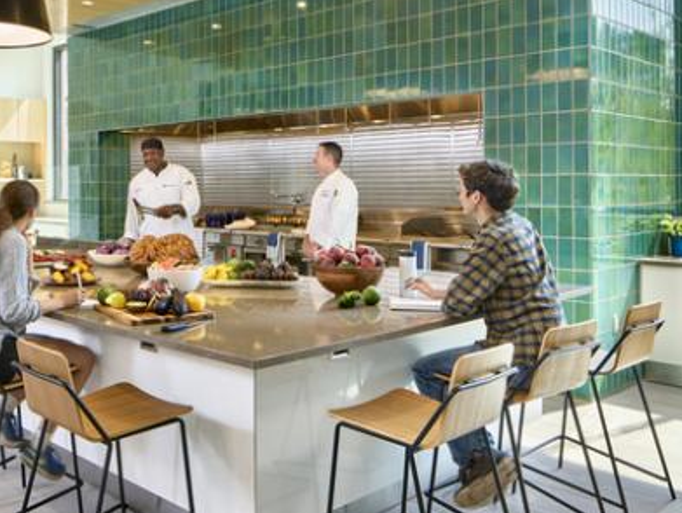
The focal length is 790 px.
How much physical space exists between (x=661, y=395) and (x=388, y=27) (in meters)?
2.96

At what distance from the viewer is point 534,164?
4.94 metres

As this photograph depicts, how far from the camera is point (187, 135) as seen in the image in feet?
25.6

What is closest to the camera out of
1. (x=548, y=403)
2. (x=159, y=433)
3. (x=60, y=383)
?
(x=60, y=383)

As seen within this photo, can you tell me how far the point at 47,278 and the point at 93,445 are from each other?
764mm

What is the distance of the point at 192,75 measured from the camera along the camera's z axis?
7.24 meters

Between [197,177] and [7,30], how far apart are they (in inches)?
148

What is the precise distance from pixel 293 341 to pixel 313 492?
0.62 metres

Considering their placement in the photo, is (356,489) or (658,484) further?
(658,484)

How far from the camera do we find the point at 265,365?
2207 millimetres

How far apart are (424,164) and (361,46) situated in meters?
0.99

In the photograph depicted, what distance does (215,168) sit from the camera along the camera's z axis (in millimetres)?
7579

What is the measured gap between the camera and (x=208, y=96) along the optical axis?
7.09 meters

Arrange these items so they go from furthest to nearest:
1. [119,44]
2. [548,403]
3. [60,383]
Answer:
[119,44] > [548,403] > [60,383]

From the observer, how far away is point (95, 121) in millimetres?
8517

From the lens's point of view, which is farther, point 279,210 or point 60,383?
point 279,210

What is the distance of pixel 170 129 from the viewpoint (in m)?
7.80

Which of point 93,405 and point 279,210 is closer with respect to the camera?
point 93,405

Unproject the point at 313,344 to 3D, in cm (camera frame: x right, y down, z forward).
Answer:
(-9, 26, 241)

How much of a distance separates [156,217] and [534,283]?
12.5 ft

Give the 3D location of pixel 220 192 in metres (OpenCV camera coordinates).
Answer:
(-1.17, -0.62, 7.57)

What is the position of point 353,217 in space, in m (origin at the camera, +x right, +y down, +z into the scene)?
(0.08, -0.27, 5.46)

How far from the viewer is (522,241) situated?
2868 mm
